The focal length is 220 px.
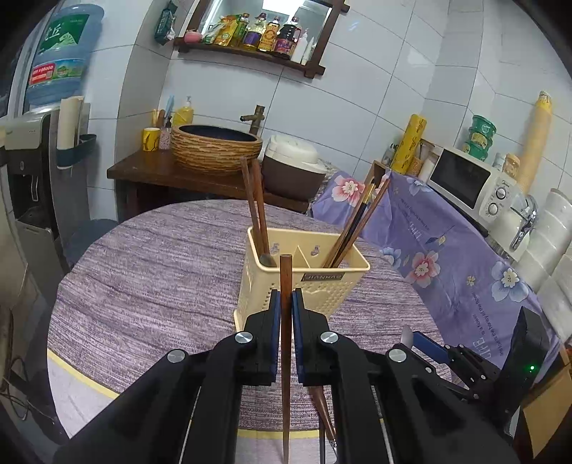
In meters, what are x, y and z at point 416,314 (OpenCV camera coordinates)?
(0.311, 0.179, 0.437)

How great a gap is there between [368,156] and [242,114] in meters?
0.773

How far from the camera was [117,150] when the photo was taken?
0.620 m

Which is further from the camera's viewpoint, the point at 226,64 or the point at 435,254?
the point at 226,64

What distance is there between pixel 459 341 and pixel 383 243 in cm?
58.5

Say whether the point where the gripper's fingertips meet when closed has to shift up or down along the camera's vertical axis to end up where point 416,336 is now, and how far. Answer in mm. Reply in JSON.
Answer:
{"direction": "down", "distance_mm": 76}

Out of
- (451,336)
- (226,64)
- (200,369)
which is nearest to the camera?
(200,369)

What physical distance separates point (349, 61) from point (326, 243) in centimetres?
115.4

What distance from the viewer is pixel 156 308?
27.6 cm

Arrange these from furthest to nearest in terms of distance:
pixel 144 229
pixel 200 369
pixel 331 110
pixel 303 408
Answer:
pixel 331 110 > pixel 144 229 > pixel 303 408 > pixel 200 369

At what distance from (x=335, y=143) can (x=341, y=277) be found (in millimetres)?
1097

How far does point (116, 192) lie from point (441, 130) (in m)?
1.655

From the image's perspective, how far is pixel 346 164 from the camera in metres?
1.228

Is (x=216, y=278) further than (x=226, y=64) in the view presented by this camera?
No

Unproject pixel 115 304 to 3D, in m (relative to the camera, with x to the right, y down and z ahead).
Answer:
(-0.260, 0.098, 0.247)

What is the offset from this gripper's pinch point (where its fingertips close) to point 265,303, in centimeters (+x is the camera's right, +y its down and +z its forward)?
(-2.3, 3.6, 10.7)

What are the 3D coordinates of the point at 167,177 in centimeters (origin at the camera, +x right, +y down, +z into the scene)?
(-41.3, -21.5, 65.8)

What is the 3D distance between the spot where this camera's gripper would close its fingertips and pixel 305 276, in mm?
94

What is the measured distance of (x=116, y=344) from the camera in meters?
0.202

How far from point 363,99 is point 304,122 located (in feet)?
1.229

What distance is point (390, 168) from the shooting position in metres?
1.093

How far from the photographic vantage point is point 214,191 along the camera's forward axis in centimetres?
71.7

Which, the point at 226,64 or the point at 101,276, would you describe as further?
the point at 226,64

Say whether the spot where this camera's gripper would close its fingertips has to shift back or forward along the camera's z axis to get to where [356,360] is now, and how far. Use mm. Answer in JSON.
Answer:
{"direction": "back", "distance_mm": 66}

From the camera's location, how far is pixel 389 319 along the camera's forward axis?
0.404m

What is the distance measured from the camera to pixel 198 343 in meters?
0.258

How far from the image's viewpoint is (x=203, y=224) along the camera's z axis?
48.6 cm
